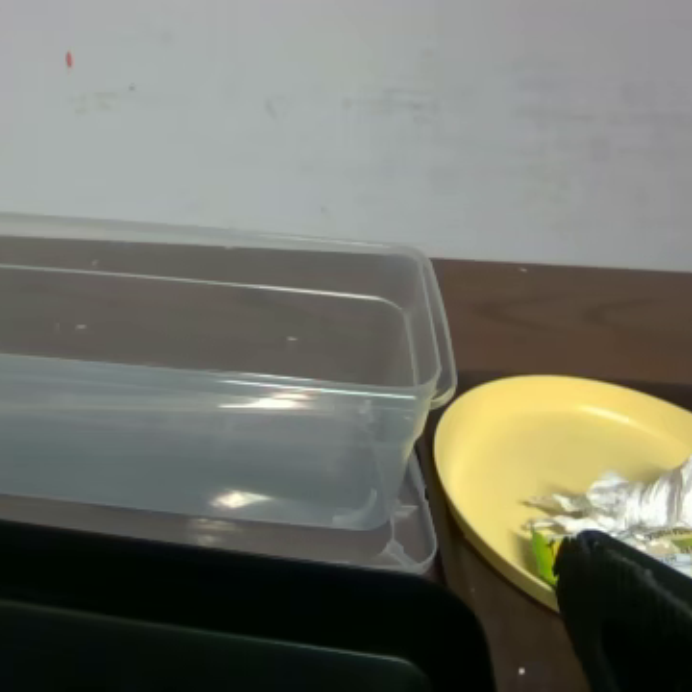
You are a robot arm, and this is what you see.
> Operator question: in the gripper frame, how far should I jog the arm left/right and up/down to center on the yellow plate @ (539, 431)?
6.6 inches to the right, 5.5 inches down
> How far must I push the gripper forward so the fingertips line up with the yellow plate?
9.7 inches
